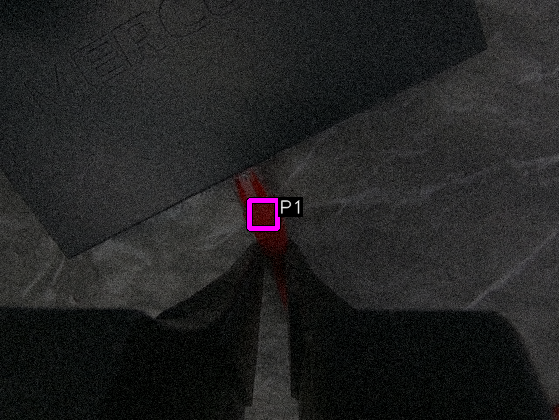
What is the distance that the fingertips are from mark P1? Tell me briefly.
roughly 2.2 centimeters
